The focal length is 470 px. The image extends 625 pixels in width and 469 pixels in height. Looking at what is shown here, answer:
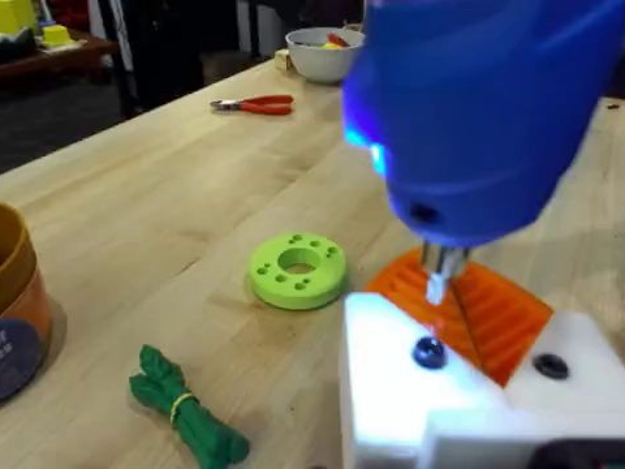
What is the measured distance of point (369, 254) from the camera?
1.524ft

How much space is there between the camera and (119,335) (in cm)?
37.9

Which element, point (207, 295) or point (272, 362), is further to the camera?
point (207, 295)

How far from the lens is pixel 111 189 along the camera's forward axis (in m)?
0.564

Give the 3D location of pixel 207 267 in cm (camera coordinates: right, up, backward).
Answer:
(-9.8, -3.1, -44.8)

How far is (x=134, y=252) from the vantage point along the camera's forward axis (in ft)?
1.531

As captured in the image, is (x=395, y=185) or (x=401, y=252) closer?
(x=395, y=185)

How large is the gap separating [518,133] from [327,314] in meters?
0.331

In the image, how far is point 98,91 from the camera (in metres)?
3.509

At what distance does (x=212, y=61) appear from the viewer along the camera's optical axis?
2.485 m

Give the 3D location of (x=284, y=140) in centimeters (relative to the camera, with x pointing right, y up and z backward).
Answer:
(-4.0, 13.5, -68.1)

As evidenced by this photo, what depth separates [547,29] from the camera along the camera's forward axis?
0.070 meters

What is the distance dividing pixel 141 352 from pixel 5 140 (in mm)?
3060

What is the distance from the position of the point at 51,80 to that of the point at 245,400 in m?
4.087

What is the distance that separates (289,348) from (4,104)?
3.689 m

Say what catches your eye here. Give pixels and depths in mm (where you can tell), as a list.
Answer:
- holder (457, 371)
- table (145, 196): 551 mm
- dark green vegetable (188, 407): 298 mm
- bright green disc (298, 271): 439 mm

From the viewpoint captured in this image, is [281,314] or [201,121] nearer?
[281,314]

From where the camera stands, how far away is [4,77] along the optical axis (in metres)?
1.298
